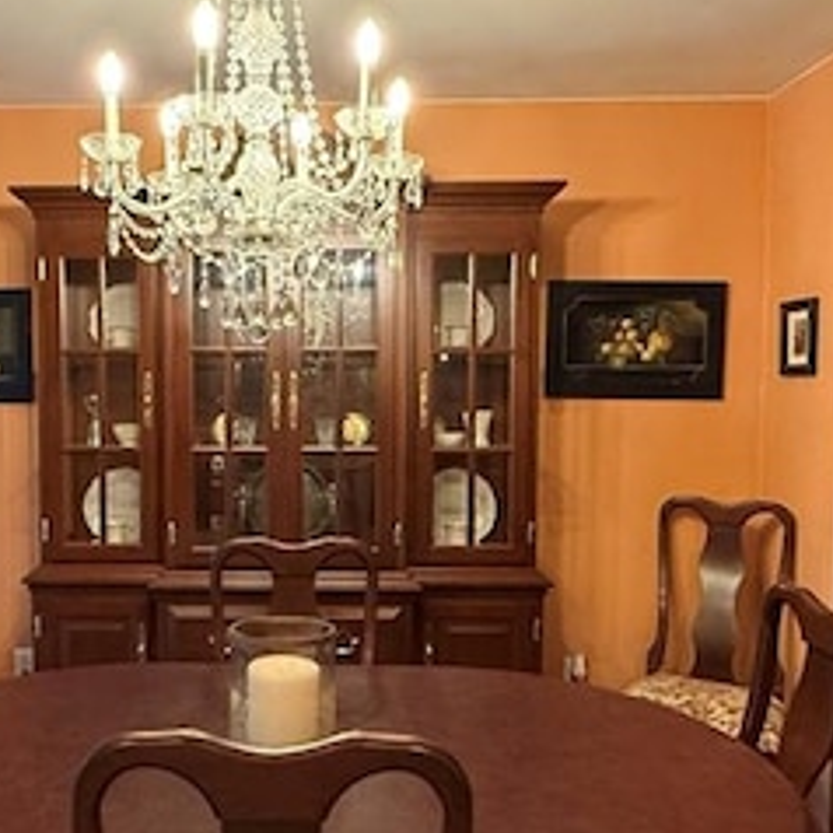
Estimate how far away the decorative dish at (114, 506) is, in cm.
353.1
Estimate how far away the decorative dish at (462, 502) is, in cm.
349.6
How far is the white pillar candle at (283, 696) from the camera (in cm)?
155.8
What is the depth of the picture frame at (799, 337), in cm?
327.5
